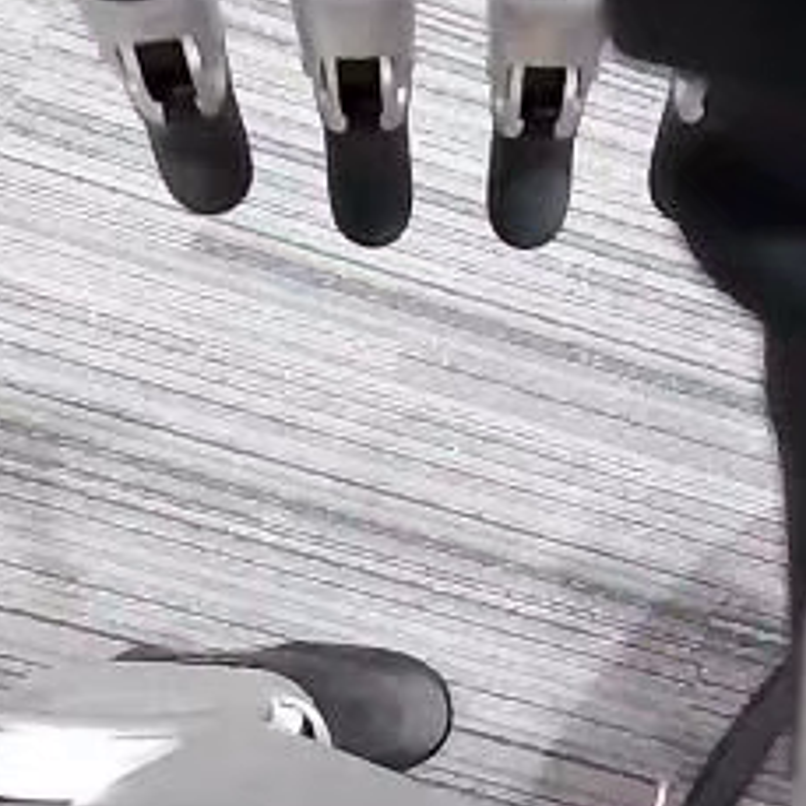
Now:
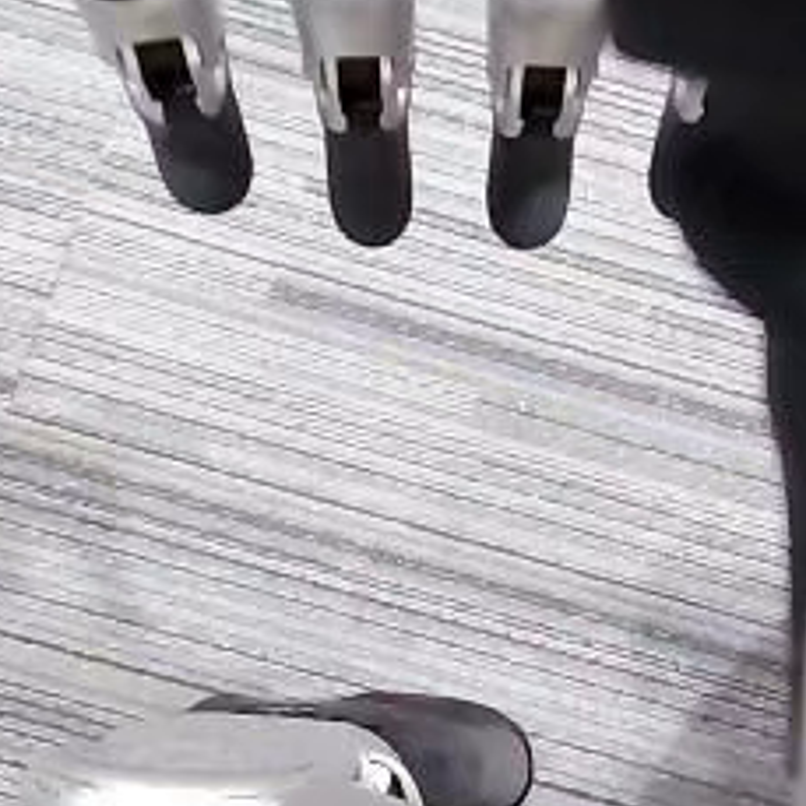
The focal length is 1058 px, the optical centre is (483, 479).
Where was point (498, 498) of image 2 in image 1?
[420, 451]
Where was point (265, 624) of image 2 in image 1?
[187, 576]
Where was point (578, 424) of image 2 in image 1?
[500, 379]
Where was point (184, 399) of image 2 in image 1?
[103, 349]
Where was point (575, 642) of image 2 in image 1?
[495, 592]
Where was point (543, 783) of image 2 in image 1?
[461, 728]
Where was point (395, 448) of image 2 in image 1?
[319, 402]
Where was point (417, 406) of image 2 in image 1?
[339, 360]
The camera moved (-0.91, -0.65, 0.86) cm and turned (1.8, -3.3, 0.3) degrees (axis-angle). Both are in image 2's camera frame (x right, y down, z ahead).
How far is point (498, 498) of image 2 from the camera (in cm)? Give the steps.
Match in image 1: (420, 451)
Lens distortion: small
Without the rotation = (420, 451) rotated by (-1.8, 3.3, -0.3) degrees = (481, 484)
Shift in x = 481 − 498 = -17 px
Pixels from centre = 481 − 483 = -2 px
Depth = (focal length × move right − pixels from centre × move ahead) / shift = (1058 × (-0.91) − (-2) × 0.86) / (-17) = (-962.78 − (-1.72)) / (-17) = -961.06 / (-17) = 56.5 cm
